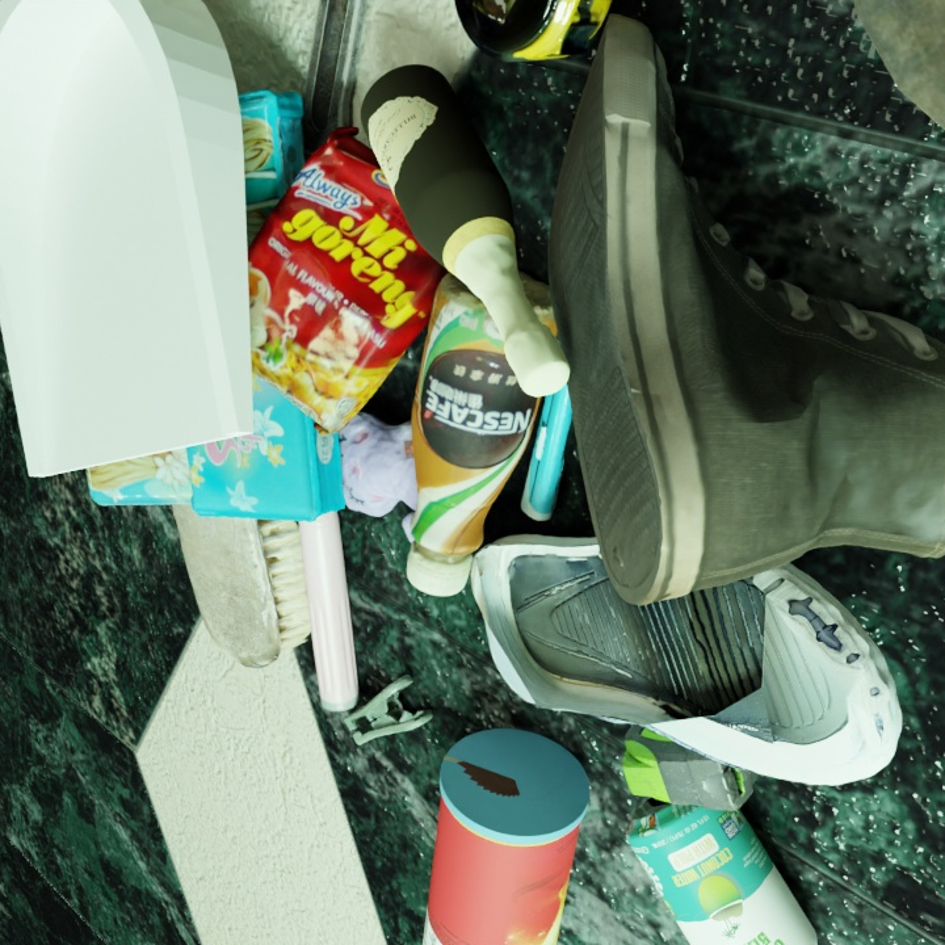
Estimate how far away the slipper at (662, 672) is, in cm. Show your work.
Opposite edges: (480, 607), (898, 697)
Physical size parallel to the image plane ≈ 19.5 cm
Apparent size = √((898 - 480)² + (697 - 607)²) = 428 px
Focal length ≈ 1200 px
Depth = focal length × physical size / apparent size = 1200 × 19.5 / 428 = 54.7 cm
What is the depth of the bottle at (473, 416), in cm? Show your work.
Opposite edges: (481, 303), (422, 593)
Physical size parallel to the image plane ≈ 14.5 cm
Apparent size = √((481 - 422)² + (593 - 303)²) = 296 px
Depth = focal length × physical size / apparent size = 1200 × 14.5 / 296 = 58.8 cm
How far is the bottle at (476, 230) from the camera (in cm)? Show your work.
Opposite edges: (388, 71), (550, 393)
Physical size parallel to the image plane ≈ 15.4 cm
Apparent size = √((550 - 388)² + (393 - 71)²) = 360 px
Depth = focal length × physical size / apparent size = 1200 × 15.4 / 360 = 51.3 cm
